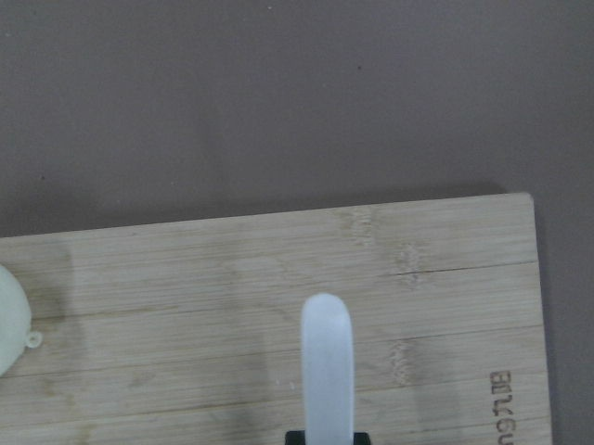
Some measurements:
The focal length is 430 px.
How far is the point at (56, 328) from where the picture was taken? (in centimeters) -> 19.6
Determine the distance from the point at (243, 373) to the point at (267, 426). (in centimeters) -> 2.8
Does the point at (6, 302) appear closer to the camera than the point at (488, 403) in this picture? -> yep
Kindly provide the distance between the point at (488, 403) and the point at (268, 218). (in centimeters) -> 13.8
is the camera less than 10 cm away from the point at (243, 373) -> nope
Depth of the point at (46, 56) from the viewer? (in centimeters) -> 21.2
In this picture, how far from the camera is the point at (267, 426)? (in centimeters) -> 20.1
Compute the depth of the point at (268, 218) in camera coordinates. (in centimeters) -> 20.2
